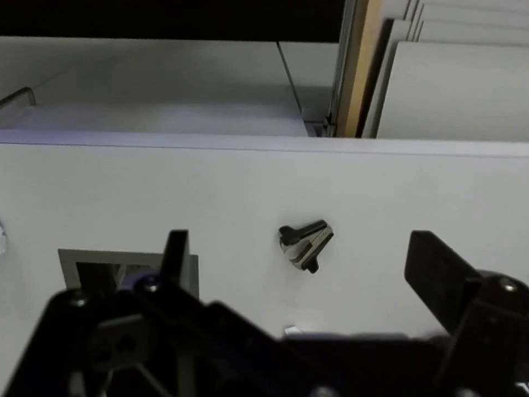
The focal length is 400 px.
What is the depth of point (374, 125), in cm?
44.4
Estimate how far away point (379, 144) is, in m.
0.40
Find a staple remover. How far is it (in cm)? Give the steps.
Location: (306, 245)
Edge pixels: (278, 229), (322, 249)
Apparent size = √((322 − 278)² + (249 − 229)²) = 48 px
True size ≈ 4.9 cm
Depth = focal length × true size / apparent size = 400 × 4.9 / 48 = 40.8 cm
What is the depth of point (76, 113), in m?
0.52
